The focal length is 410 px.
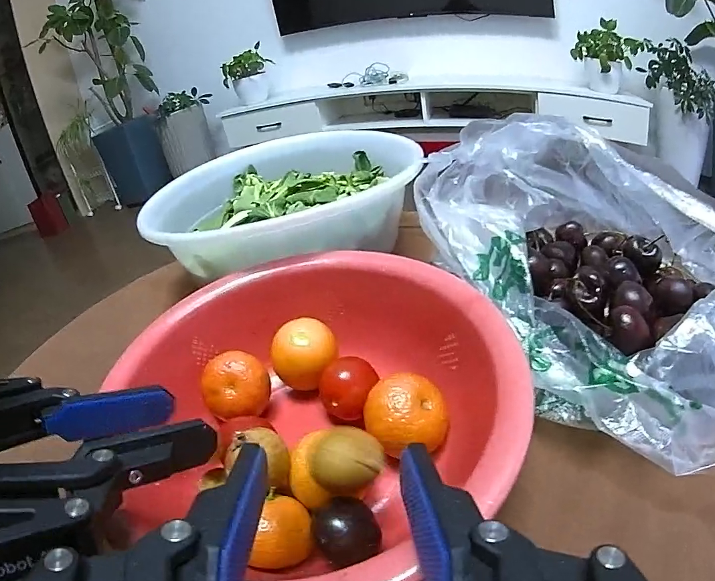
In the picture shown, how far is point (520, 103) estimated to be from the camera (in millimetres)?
1687

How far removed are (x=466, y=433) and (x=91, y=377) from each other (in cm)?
27.8

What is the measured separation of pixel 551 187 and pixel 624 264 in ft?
0.224

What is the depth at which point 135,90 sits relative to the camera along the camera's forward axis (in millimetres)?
1993

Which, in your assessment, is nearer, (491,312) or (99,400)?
(99,400)

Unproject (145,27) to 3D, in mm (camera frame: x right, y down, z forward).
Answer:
(-1184, -1608, 1817)

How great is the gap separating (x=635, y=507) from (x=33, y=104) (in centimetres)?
337.3

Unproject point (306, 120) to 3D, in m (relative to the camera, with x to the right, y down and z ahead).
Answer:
(-0.232, -0.822, 1.848)

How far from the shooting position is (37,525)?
0.060 m

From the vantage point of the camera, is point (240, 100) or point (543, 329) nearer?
point (543, 329)

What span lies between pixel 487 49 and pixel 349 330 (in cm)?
199.7

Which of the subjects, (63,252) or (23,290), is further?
(63,252)

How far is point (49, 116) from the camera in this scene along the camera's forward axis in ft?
6.713

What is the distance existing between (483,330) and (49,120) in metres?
3.104

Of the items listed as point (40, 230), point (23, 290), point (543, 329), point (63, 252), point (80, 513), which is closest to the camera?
point (80, 513)

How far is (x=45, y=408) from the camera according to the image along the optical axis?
12.5 cm

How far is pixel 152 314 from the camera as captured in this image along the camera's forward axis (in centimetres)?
32.8

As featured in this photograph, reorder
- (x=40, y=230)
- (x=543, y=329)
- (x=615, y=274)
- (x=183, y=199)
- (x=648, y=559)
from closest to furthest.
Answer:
1. (x=648, y=559)
2. (x=543, y=329)
3. (x=615, y=274)
4. (x=183, y=199)
5. (x=40, y=230)

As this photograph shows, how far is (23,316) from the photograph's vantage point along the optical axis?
4.834 ft

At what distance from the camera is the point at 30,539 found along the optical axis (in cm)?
5.6

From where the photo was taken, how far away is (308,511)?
0.480 feet

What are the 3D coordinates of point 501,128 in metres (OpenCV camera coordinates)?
(0.090, -0.104, 0.234)

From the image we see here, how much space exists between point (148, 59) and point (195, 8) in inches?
17.05
